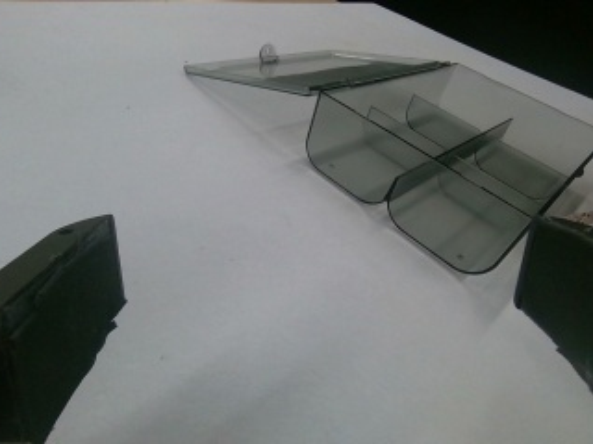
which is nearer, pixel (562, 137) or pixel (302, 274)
pixel (302, 274)
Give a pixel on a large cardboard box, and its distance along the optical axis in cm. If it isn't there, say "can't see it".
can't see it
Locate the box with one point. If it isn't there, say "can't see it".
(456, 245)
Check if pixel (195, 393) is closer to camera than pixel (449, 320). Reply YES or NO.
YES
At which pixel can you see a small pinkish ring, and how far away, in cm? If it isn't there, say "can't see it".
can't see it
